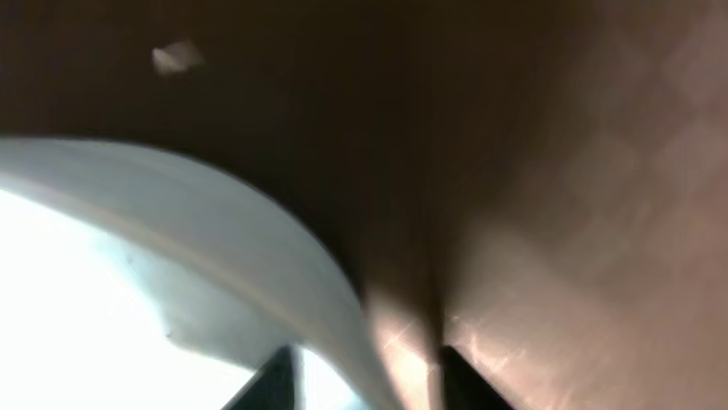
Q: From the camera, how far is the surface at (x=414, y=0)? Reply in plain English.
A: The picture puts the surface at (x=414, y=0) at a depth of 0.07m.
Q: So how far is the surface at (x=89, y=368) from the surface at (x=414, y=0)? Reply in plain English.
A: From the surface at (x=89, y=368) to the surface at (x=414, y=0) it is 0.11m.
Q: does the surface at (x=276, y=361) sit further than 0.2m away from the lens
A: No.
Q: For this image, is the surface at (x=89, y=368) less than 0.05m away from the camera?
A: No.
Q: Which one is more in the foreground, the surface at (x=123, y=330) or the surface at (x=434, y=102)? Reply in plain English.
A: Comparing how far the surface at (x=123, y=330) and the surface at (x=434, y=102) are from the camera, the nearer is the surface at (x=434, y=102).
Q: What distance separates the surface at (x=405, y=277) from the camera? Reply in plain English.
A: From where the picture was taken, the surface at (x=405, y=277) is about 0.09m away.
